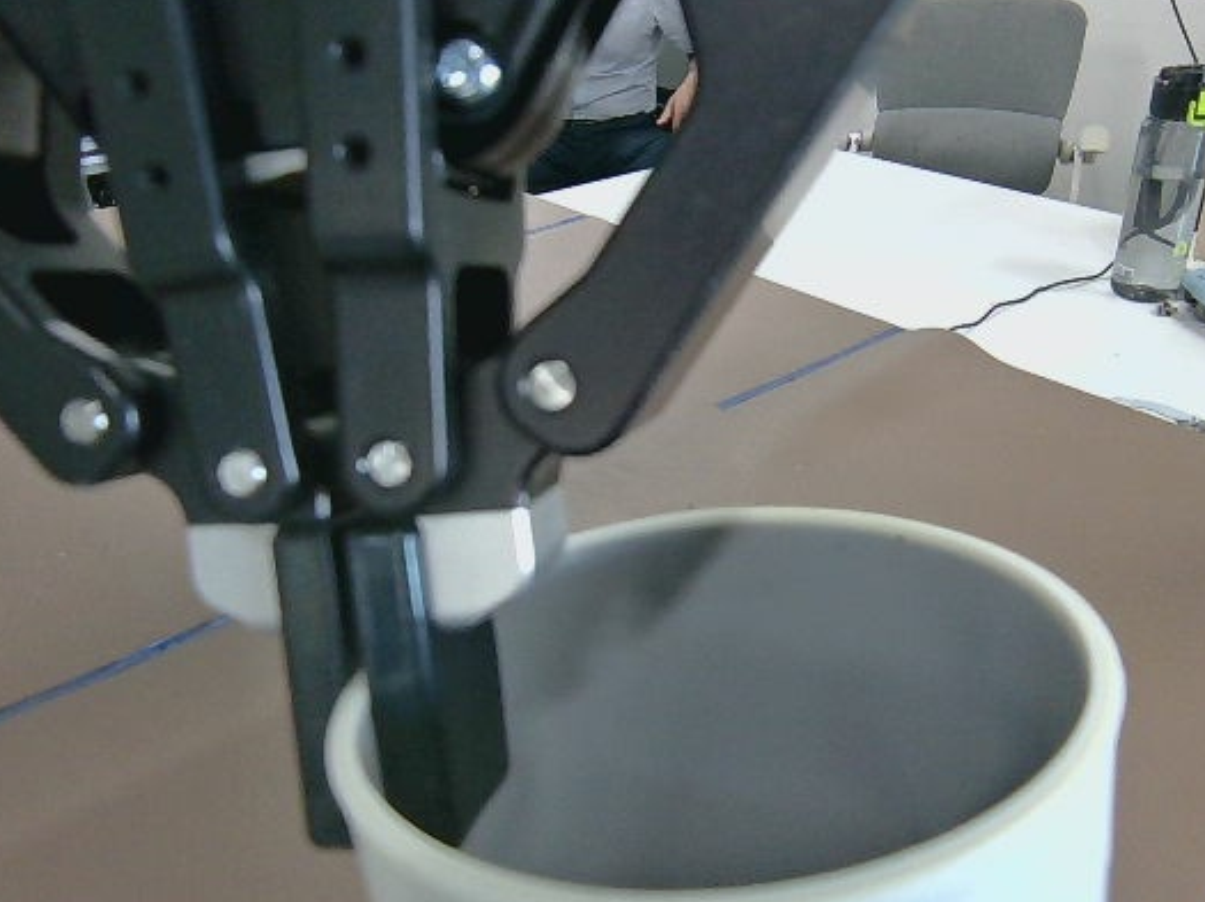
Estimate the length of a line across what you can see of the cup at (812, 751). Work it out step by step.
True size: about 8.3 cm
Opposite edges: (327, 751), (1114, 751)
Size in pixels = 1114 - 327 = 787 px
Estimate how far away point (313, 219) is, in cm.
11.2
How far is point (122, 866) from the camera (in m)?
0.40
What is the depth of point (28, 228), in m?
0.13
